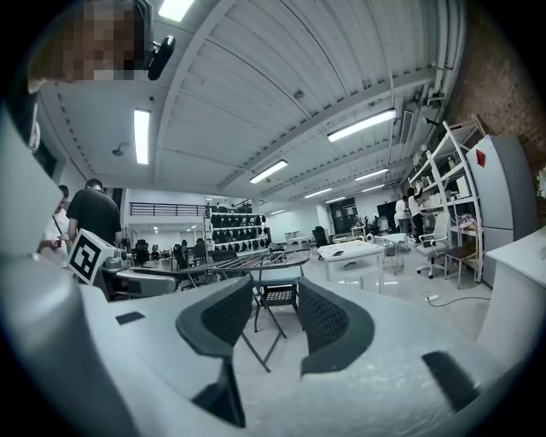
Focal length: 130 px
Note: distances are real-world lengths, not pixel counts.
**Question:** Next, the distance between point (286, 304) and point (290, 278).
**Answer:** Approximately 1.2 ft

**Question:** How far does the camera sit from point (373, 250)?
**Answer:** Approximately 3.4 ft

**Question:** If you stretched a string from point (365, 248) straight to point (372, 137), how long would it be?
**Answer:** Approximately 9.7 ft

